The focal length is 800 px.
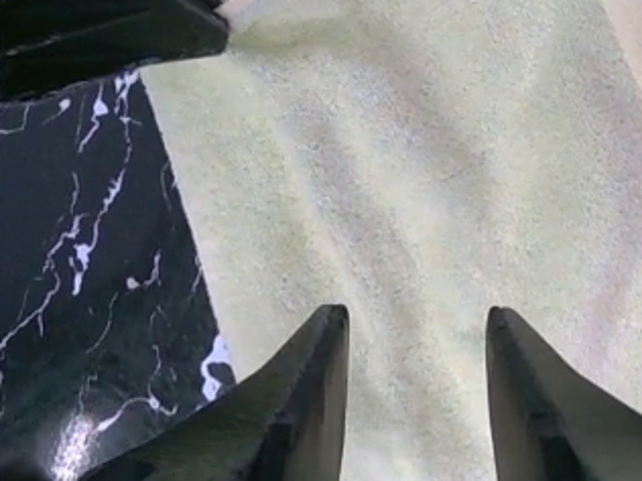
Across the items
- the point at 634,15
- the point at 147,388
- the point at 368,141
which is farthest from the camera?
the point at 147,388

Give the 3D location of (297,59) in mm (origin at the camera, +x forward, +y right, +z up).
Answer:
(316, -9, 71)

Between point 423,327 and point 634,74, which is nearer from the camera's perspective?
point 634,74

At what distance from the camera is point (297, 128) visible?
1.050ft

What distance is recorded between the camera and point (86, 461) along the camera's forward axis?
1.366ft

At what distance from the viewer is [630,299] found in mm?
275

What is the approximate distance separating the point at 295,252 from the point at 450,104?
8.8 centimetres

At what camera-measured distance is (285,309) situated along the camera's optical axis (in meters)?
0.338

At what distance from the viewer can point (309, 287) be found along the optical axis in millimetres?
330

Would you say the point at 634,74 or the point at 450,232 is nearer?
the point at 634,74

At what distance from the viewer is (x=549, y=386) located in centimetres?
10.0

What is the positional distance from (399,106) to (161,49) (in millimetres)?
88

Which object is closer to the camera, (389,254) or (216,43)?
(216,43)

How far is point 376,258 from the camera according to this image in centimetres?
31.3

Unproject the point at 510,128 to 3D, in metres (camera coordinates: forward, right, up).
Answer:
(0.285, 0.070, 0.041)

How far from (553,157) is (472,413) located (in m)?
0.103

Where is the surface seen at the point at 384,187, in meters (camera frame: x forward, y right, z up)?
(0.307, 0.025, 0.020)

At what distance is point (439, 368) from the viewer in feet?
1.019

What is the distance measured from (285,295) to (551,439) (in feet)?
0.841

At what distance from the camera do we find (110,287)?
0.393m

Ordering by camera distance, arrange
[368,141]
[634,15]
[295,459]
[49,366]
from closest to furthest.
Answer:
[295,459] < [634,15] < [368,141] < [49,366]

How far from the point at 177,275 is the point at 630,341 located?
202 millimetres

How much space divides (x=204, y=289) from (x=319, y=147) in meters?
0.094
